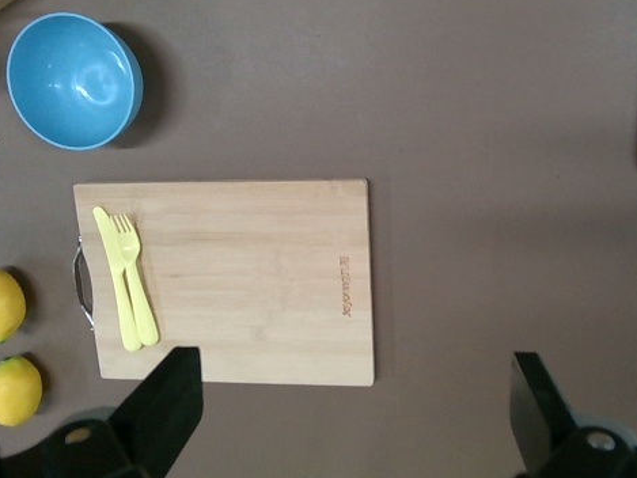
To fix the centring error on the blue bowl at (76,87), should the camera be rotated right or left?
Answer:
left
If one arm comes in from the left edge of the photo and another from the right, which arm is farther from the blue bowl at (76,87), left or right?
Answer:
right
